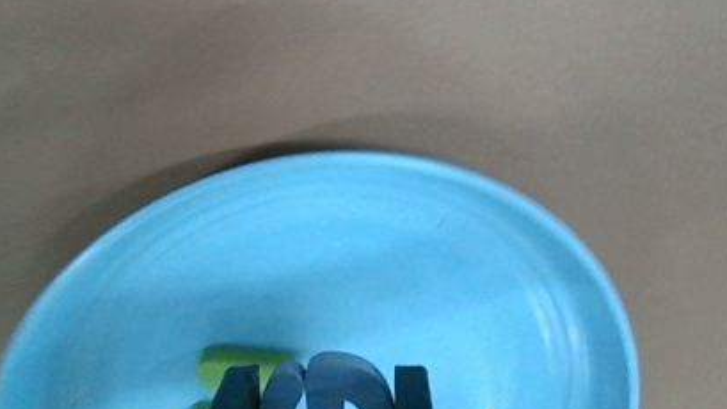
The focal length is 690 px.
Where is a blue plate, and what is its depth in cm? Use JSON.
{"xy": [384, 256], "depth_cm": 21.5}
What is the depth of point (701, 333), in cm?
24.8
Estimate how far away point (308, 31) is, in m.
0.194
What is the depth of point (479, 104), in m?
0.208
